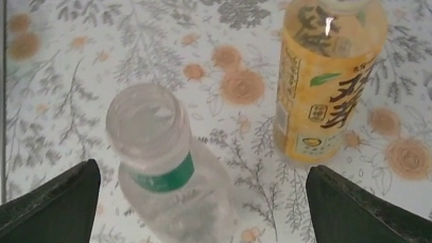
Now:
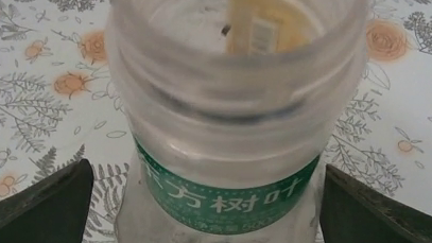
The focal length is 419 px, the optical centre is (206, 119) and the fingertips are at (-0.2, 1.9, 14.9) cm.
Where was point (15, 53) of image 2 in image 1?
[178, 35]
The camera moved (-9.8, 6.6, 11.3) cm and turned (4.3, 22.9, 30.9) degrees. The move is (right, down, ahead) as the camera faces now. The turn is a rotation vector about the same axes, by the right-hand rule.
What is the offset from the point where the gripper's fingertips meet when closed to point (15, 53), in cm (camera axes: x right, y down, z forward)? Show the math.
Same point in image 1: (178, 35)
Lens distortion: small
Corrected for the turn = (178, 35) rotated by (-4.3, -22.9, -30.9) degrees = (-33, 135)
Shift in y = 135 − 53 = 82 px
Pixels from centre = 135 − 119 = 16 px
Depth = (focal length × move down − pixels from centre × move ahead) ÷ shift = (419 × 6.6 − 16 × 11.3) ÷ 82 = (2765.4 − 180.8) ÷ 82 = 2584.6 ÷ 82 = 31.5 cm
Right of the camera ≈ -14.6 cm
Down from the camera ≈ -5.0 cm
From the fingertips = (right, down, depth) − fingertips = (-14.6, -5.0, 31.5) − (-0.2, 1.9, 14.9) = (-14.4, -6.9, 16.6) cm
Between the fingers? no
